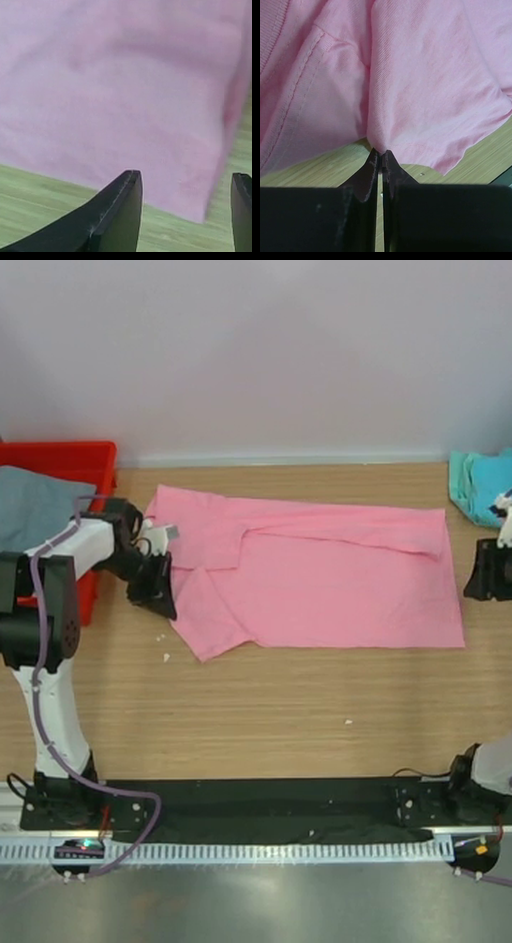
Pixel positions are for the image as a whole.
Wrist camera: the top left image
how far apart the point at (191, 24) and the pink t-shirt near (61, 12)
A. 7.8 centimetres
B. 3.8 centimetres
C. 5.4 centimetres
A
Which one is closer up, the point at (25, 208) or the pink t-shirt near (61, 12)?
A. the pink t-shirt near (61, 12)
B. the point at (25, 208)
A
With the point at (191, 24) as zero, what's the depth of the point at (27, 196)?
A. 6.2 centimetres
B. 11.7 centimetres
C. 22.1 centimetres
A
In this picture, how far from the camera is the point at (51, 171)?
A. 28.2 centimetres
B. 45.6 centimetres
A
depth from camera for the point at (180, 220)
A. 12.7 centimetres
B. 25.9 centimetres
B
